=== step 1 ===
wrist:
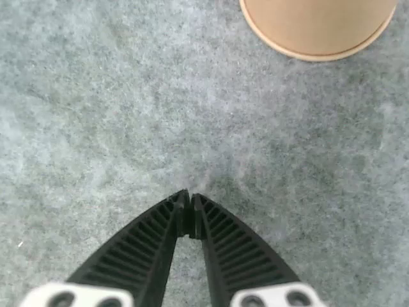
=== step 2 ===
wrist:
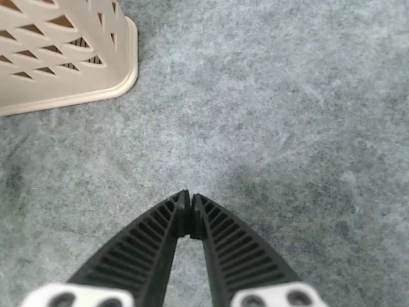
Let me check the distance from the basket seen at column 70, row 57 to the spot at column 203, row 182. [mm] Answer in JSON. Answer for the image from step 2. {"estimate_mm": 107}
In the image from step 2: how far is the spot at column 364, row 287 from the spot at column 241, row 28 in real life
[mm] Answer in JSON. {"estimate_mm": 177}
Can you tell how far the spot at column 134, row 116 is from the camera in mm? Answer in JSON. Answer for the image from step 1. {"estimate_mm": 140}
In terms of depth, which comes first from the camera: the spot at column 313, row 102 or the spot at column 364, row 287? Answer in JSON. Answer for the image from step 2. {"estimate": "spot at column 364, row 287"}
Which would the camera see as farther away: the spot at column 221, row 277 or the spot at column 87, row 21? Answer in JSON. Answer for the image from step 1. {"estimate": "spot at column 87, row 21"}
